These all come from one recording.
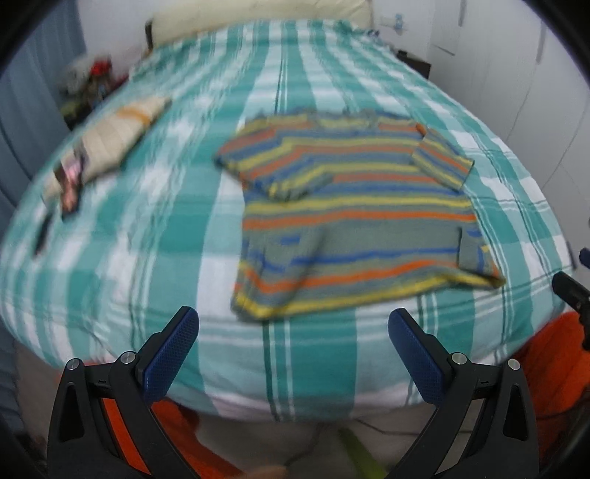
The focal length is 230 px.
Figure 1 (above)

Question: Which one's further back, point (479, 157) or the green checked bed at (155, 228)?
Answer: point (479, 157)

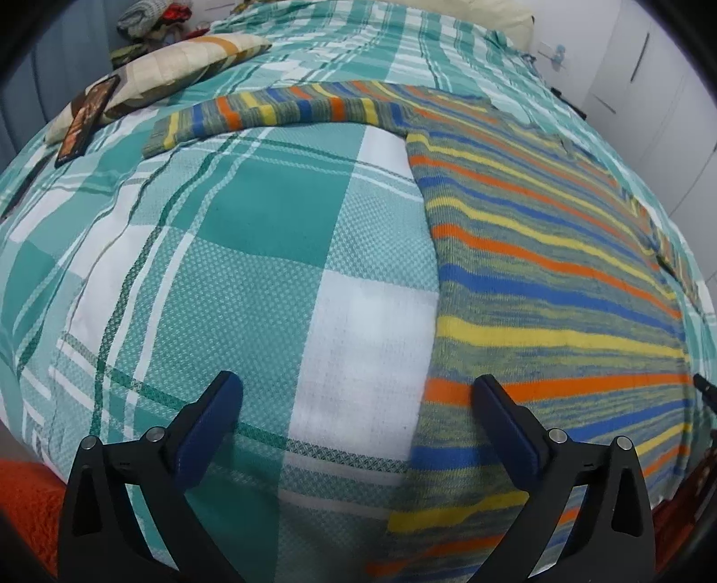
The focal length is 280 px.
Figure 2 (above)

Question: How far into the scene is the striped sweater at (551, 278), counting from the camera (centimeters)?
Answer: It's about 14 cm away.

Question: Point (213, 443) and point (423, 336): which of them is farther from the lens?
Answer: My answer is point (423, 336).

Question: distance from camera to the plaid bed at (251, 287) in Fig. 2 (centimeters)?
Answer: Somewhere near 11 cm.

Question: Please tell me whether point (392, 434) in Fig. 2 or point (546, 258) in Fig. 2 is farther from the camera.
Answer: Point (546, 258) in Fig. 2 is further away.

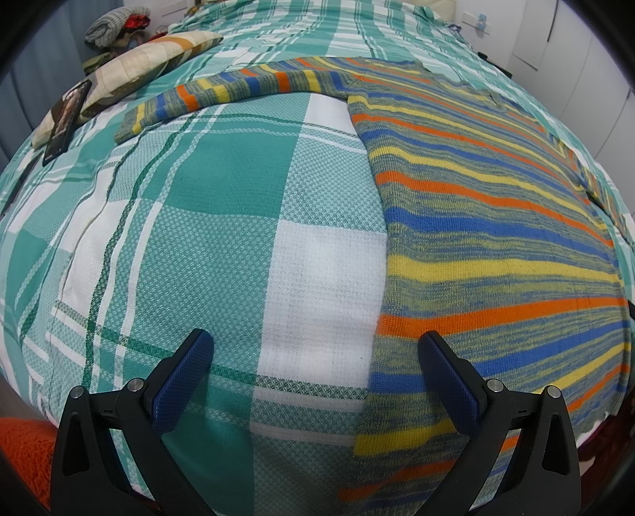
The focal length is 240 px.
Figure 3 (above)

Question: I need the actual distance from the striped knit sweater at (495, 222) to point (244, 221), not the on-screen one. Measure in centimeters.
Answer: Straight line: 15 cm.

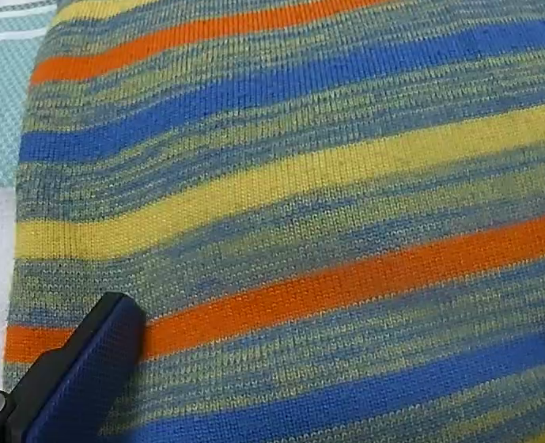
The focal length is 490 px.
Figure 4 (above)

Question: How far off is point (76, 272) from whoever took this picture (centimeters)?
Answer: Around 11 cm.

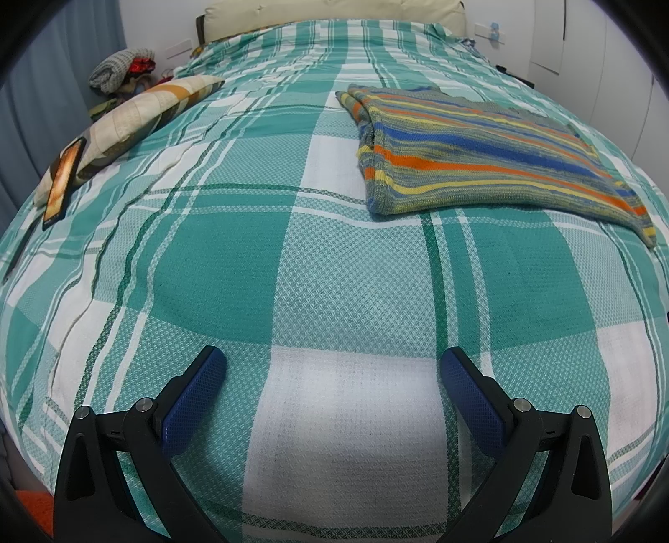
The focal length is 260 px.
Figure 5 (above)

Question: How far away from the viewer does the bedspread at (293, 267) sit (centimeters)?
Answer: The bedspread at (293, 267) sits about 11 cm away.

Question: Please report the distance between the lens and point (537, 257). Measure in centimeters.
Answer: Its depth is about 11 cm.

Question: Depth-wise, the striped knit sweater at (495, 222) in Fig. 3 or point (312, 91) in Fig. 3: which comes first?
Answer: That would be the striped knit sweater at (495, 222) in Fig. 3.

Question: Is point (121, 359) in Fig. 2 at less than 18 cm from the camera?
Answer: yes

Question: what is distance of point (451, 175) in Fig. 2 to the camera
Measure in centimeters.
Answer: Depth: 17 cm.

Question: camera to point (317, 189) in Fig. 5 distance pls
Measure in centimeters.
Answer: Its depth is about 15 cm.

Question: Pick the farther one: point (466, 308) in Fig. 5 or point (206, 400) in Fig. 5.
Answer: The farther one is point (466, 308) in Fig. 5.

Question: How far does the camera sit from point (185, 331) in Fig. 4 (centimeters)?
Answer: 10 cm.

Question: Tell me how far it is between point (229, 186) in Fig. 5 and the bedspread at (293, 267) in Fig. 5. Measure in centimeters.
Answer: About 9 cm.

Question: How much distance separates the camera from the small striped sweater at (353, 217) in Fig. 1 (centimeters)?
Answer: It's 27 cm away.

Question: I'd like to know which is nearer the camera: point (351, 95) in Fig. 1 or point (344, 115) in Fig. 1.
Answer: Closer: point (344, 115) in Fig. 1

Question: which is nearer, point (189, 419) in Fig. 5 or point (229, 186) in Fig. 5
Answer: The nearer one is point (189, 419) in Fig. 5.

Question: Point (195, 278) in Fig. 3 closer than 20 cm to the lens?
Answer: yes

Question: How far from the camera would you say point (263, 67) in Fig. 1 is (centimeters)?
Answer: That's 71 cm.

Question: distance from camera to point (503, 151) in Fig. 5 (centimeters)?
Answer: Depth: 16 cm.

